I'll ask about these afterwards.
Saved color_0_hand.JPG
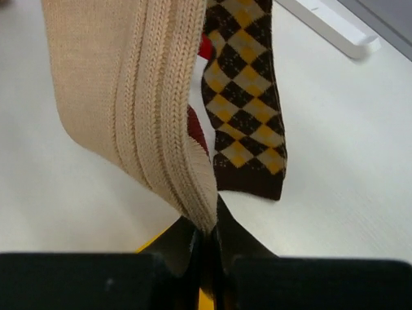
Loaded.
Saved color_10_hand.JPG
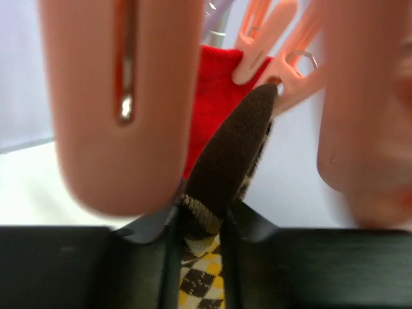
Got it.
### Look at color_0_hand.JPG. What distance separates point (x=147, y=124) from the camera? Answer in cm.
Along the camera's viewing axis, point (x=147, y=124) is 8.5 centimetres out.

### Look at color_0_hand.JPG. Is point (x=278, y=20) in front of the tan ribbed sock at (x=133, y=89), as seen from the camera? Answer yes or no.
No.

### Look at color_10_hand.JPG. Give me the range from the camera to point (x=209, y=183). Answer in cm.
Looking through the camera, point (x=209, y=183) is about 9.3 centimetres away.

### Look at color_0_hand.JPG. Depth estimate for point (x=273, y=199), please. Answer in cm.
The depth of point (x=273, y=199) is 31.7 centimetres.

